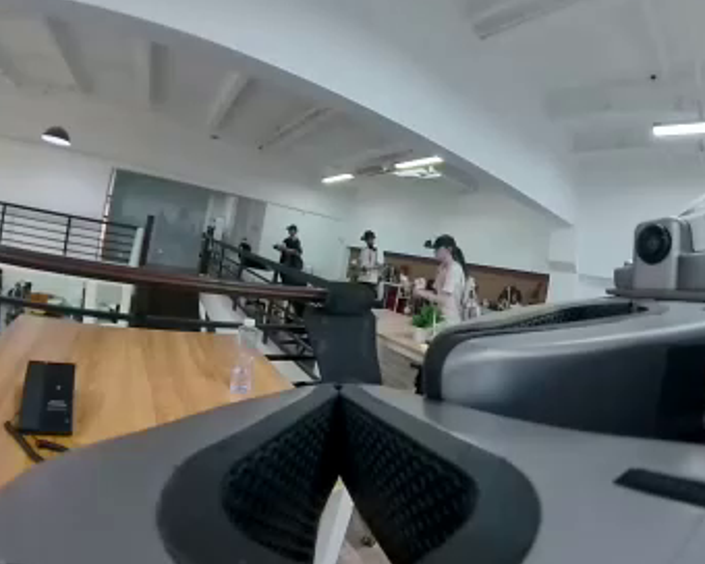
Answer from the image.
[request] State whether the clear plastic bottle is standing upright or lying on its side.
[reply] The clear plastic bottle is standing upright.
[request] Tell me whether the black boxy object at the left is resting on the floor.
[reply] No, it is resting on a wooden table.
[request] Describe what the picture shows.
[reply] A gripper is in the foreground of a bright white-walled room, with a wooden table holding a bottle and a black boxy object on the left, and several people, black railings and a green plant farther back.
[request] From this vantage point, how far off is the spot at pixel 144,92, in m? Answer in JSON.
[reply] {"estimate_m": 4.47}
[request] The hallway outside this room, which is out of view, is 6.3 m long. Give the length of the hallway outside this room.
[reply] The hallway outside this room is 6.3 m long.
